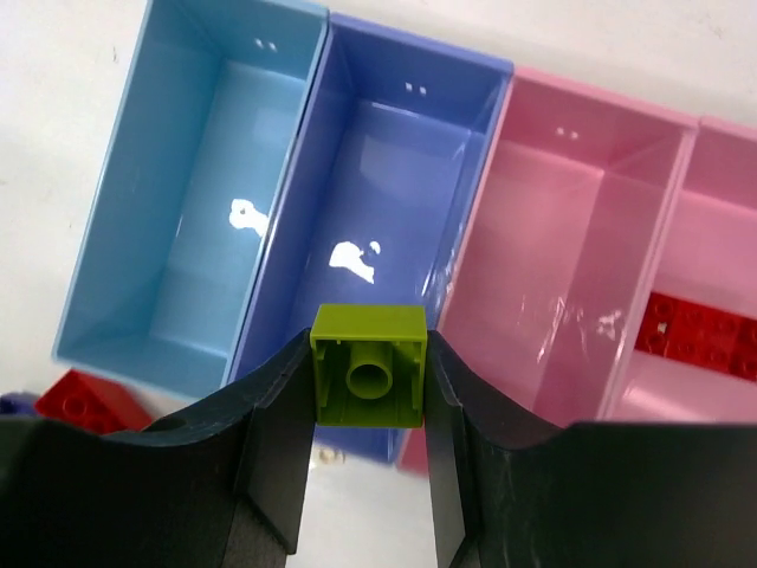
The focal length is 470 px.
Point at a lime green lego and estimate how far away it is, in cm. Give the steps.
Position in the image: (369, 348)
Opposite edges: (366, 426), (369, 305)
Size in the image = √((369 - 366)² + (426 - 305)²) = 121 px
Physical size ≈ 3.6 cm
Depth = focal length × physical size / size in the image = 470 × 3.6 / 121 = 14.0 cm
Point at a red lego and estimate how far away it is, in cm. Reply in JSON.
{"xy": [85, 401], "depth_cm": 24.0}
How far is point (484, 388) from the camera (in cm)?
9.4
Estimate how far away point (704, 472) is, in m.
0.032
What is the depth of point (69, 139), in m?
0.257
